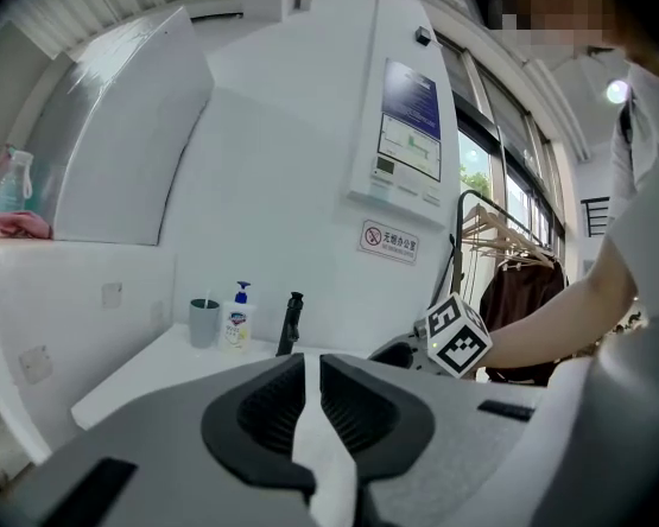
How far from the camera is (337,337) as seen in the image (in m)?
0.621

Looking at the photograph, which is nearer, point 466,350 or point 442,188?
point 466,350

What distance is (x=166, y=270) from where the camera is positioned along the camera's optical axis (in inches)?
16.93

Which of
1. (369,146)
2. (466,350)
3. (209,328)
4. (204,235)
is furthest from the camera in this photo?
(369,146)

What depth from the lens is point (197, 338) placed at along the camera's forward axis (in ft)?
1.230

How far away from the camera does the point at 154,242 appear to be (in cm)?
43.5

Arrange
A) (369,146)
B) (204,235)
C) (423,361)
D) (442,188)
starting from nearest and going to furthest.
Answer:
(423,361) → (204,235) → (369,146) → (442,188)

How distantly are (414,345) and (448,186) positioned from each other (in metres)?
0.728

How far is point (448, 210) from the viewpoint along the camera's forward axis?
674 millimetres

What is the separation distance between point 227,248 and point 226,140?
39.3 centimetres

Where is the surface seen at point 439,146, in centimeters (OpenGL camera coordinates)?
(50.7, 52.8, -67.1)

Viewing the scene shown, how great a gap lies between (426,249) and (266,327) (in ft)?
2.264

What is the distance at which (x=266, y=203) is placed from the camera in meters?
0.549

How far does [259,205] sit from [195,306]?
1.188 ft

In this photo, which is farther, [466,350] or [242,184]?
[242,184]

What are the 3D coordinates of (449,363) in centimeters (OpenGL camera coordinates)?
(15.2, -12.3, -18.6)

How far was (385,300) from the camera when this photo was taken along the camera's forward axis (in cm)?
66.4

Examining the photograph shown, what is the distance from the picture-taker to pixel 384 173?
596 millimetres

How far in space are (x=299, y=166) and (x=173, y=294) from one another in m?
0.620

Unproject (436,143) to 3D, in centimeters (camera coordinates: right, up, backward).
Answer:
(48.8, 54.0, -66.6)

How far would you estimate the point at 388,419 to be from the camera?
2.04 inches

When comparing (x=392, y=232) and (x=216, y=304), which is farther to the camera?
(x=392, y=232)

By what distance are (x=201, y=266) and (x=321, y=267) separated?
0.402m
